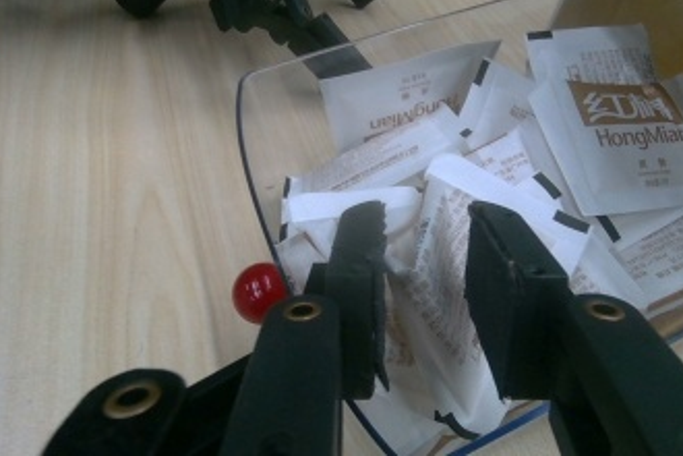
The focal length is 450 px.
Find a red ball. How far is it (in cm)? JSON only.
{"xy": [257, 293], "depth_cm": 12.1}
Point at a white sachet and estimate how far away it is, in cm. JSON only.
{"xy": [433, 260], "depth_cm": 9.6}
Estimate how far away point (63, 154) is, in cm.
18.6
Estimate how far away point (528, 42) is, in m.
0.171
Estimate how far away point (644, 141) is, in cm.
14.6
